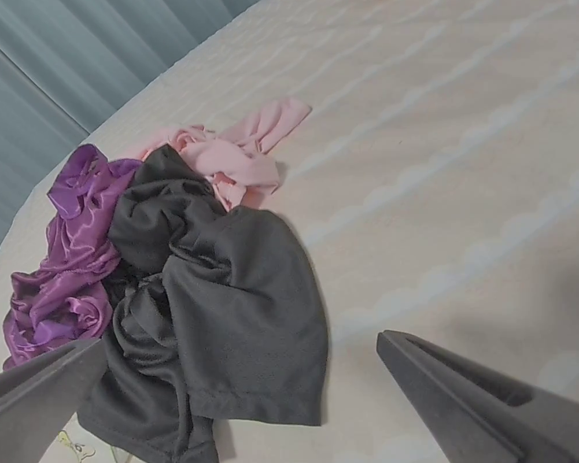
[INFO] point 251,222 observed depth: 24 cm.
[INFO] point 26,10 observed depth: 80 cm.
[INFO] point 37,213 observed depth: 80 cm.
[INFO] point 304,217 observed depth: 25 cm.
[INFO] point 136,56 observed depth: 114 cm.
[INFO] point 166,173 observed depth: 26 cm.
